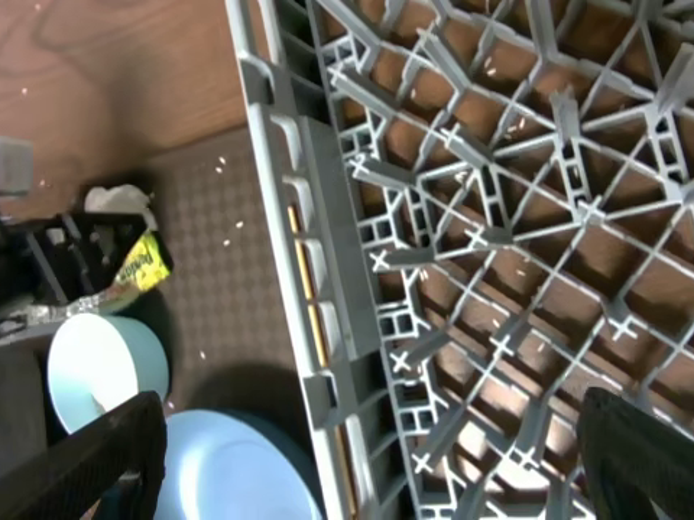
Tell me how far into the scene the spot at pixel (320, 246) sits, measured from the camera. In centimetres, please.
29.5 centimetres

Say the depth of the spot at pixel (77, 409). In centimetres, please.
45.9 centimetres

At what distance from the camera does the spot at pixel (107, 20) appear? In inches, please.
18.9 inches

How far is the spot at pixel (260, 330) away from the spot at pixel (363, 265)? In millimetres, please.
117 millimetres

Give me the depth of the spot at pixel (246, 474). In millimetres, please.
403 millimetres

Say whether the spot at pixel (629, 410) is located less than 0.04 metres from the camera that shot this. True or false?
false

